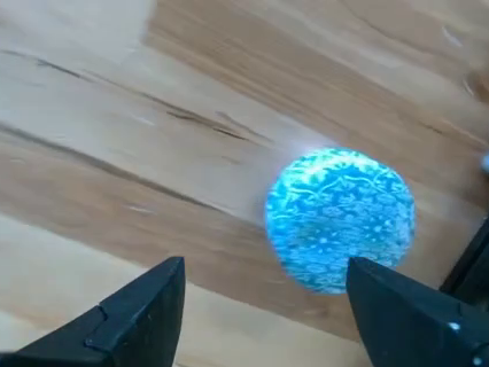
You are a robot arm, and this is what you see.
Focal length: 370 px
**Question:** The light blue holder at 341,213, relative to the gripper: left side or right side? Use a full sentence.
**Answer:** Horizontally, the light blue holder at 341,213 is offset from the gripper to the right.

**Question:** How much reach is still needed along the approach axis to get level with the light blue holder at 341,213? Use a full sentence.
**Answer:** Looking down the gripper's axis, the fingertips are behind the light blue holder at 341,213 by 0.046m.

